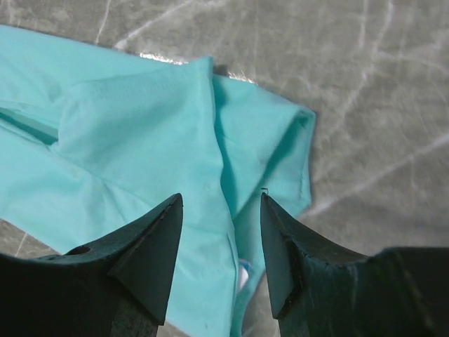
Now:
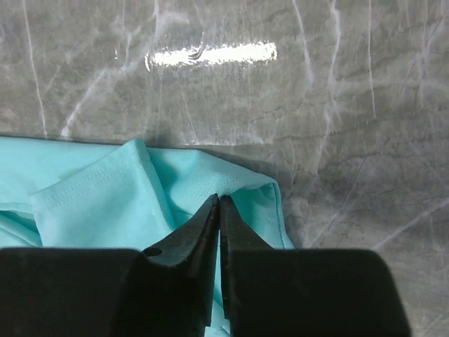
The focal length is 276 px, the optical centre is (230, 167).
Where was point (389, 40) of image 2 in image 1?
[419, 32]
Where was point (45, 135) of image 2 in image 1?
[96, 43]
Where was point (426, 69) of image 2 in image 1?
[436, 56]
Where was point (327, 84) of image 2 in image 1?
[370, 52]
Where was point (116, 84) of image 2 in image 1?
[198, 14]
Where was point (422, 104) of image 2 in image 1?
[428, 78]
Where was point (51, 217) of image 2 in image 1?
[88, 109]
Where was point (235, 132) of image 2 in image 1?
[290, 73]
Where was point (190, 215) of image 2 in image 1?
[228, 134]
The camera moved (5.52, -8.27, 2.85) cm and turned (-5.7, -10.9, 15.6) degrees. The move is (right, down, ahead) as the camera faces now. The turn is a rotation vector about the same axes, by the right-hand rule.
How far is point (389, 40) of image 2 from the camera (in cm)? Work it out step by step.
Same point in image 1: (419, 32)
Lens distortion: small
With the camera's turn undone = (419, 32) rotated by (5.7, 10.9, -15.6) degrees = (465, -96)
Disparity in y = -96 - 40 = -136 px
Pixels from centre = -96 - 167 = -263 px
Depth = (focal length * move down - pixels from centre * move ahead) / disparity = (276 * (-8.27) - (-263) * 2.85) / (-136) = (-2282.52 - (-749.55)) / (-136) = -1532.97 / (-136) = 11.3 cm
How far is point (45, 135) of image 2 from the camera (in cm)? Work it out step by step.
Same point in image 1: (96, 43)
Lens distortion: small
With the camera's turn undone = (96, 43) rotated by (5.7, 10.9, -15.6) degrees = (121, 53)
Disparity in y = 53 - 135 = -82 px
Pixels from centre = 53 - 167 = -114 px
Depth = (focal length * move down - pixels from centre * move ahead) / disparity = (276 * (-8.27) - (-114) * 2.85) / (-82) = (-2282.52 - (-324.9)) / (-82) = -1957.62 / (-82) = 23.9 cm
